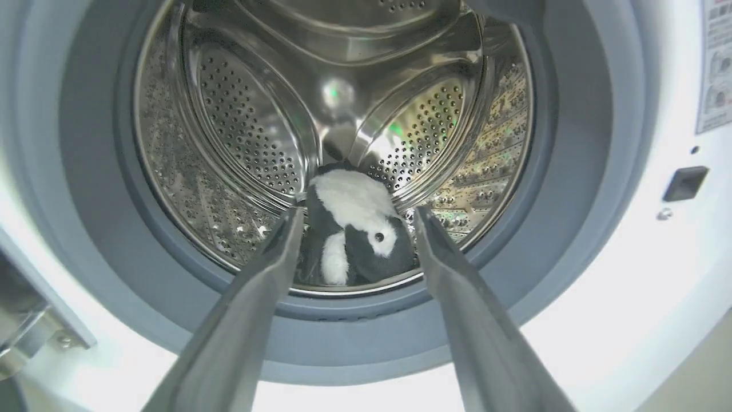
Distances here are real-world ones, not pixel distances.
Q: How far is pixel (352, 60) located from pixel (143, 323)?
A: 17.7in
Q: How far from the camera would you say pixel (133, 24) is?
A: 6.0in
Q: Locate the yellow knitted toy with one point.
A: The camera can't see the yellow knitted toy from here.
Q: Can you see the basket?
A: nope
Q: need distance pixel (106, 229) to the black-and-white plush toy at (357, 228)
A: 11.9in
